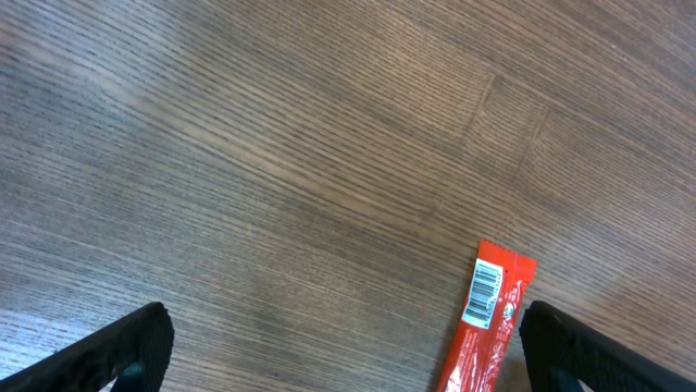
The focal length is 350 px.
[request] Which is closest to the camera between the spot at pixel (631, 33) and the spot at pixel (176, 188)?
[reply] spot at pixel (176, 188)
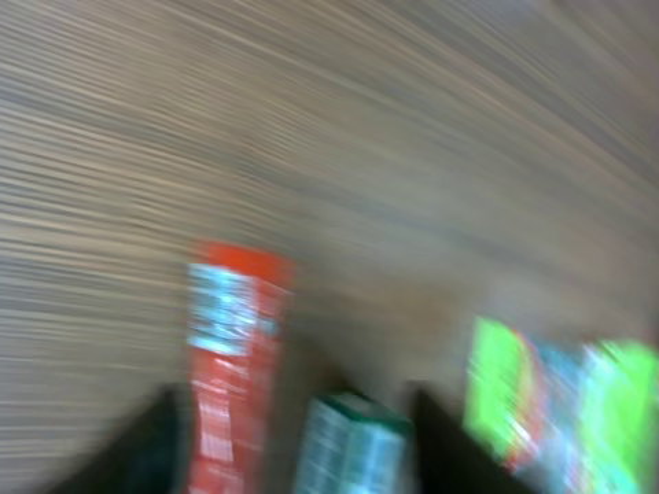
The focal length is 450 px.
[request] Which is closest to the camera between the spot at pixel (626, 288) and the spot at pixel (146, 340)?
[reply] spot at pixel (146, 340)
